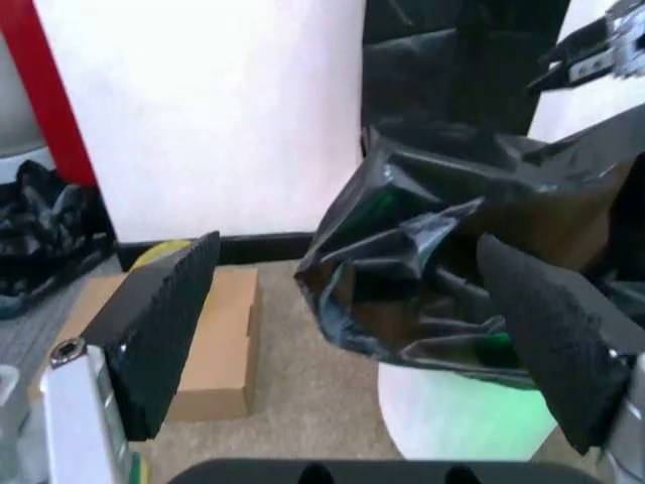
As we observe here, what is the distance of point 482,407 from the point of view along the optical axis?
307mm

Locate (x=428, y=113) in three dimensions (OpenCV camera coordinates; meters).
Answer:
(0.165, -0.154, 0.506)

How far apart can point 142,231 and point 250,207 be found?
0.215 meters

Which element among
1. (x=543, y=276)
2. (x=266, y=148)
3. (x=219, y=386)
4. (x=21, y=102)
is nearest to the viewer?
(x=543, y=276)

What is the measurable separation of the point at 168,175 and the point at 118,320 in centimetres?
55.6

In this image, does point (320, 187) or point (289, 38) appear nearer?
point (289, 38)

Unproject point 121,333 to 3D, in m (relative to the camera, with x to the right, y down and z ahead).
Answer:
(-0.046, 0.015, 0.073)

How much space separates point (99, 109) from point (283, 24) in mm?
315

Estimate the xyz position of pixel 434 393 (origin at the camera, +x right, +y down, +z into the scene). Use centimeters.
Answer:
(11.3, 11.3, 32.8)

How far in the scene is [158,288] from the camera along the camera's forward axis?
0.281ft

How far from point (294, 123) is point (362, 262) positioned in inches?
14.21

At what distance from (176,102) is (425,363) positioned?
18.81 inches

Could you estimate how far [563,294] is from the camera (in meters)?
0.083

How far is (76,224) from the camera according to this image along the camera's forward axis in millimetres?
695

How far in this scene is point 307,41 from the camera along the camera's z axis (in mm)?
490

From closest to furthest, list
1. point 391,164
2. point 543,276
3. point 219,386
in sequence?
1. point 543,276
2. point 391,164
3. point 219,386

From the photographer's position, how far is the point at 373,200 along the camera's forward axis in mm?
222

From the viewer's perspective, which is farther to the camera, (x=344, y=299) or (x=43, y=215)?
(x=43, y=215)

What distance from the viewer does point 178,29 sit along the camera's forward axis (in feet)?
1.541

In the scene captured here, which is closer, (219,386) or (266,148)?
(219,386)

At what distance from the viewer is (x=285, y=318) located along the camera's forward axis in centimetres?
57.9

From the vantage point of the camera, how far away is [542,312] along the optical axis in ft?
0.287

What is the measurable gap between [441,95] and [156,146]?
0.471m
